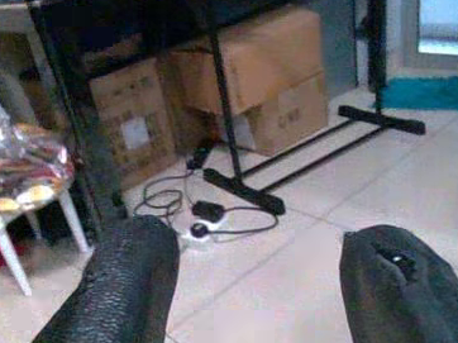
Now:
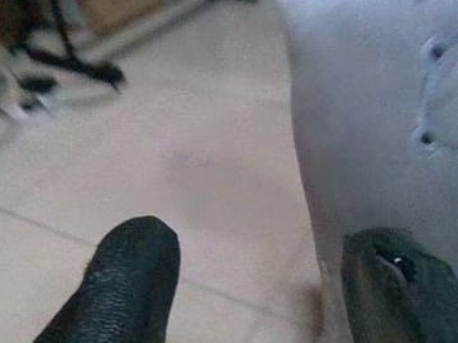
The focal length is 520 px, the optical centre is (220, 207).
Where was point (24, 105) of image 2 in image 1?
[193, 229]
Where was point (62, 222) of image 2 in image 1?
out of view
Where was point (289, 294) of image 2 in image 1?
out of view
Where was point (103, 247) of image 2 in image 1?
on the gripper
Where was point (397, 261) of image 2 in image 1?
on the gripper
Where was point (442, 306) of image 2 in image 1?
on the gripper
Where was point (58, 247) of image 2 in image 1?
out of view
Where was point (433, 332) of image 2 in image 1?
on the gripper
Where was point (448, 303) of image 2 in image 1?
on the gripper
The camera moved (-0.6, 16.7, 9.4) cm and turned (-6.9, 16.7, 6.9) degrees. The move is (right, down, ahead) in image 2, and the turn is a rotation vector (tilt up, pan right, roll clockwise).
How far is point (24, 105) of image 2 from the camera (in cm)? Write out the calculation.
In image 1: (193, 229)
Lens distortion: small
Without the rotation = (193, 229) rotated by (6.9, -16.7, -6.9) degrees = (33, 178)
Parallax in y = 178 - 105 = 73 px
Pixels from centre = 178 - 207 = -29 px
Depth = (focal length · move down - pixels from centre · move ahead) / parallax = (520 · 16.7 - (-29) · 9.4) / 73 = (8684 - (-272.6)) / 73 = 8956.6 / 73 = 122.7 cm
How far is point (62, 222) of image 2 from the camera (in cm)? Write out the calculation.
In image 1: out of view, so can't triangulate
Depth ≈ 95.0 cm
